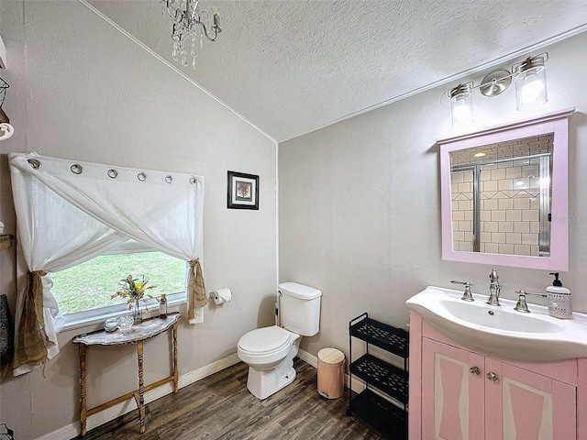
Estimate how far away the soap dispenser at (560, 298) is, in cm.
116.4
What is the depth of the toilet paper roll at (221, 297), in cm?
222.3
